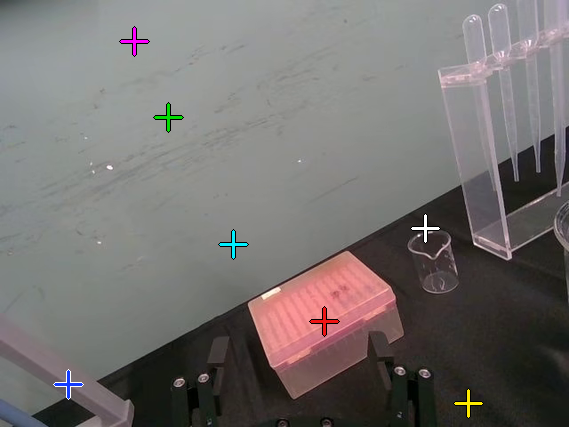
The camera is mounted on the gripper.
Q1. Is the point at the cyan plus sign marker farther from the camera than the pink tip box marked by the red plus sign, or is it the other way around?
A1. The point at the cyan plus sign marker, by depth.

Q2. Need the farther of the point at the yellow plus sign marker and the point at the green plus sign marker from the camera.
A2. I'd go with the point at the green plus sign marker.

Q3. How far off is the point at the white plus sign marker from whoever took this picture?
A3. Depth: 42.4 cm.

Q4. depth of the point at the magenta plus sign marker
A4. I'd say 52.9 cm.

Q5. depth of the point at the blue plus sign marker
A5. Somewhere near 31.6 cm.

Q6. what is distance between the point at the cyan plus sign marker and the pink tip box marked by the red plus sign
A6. My estimate is 41.1 cm.

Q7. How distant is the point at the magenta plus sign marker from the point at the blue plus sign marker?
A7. Best guess: 46.8 cm.

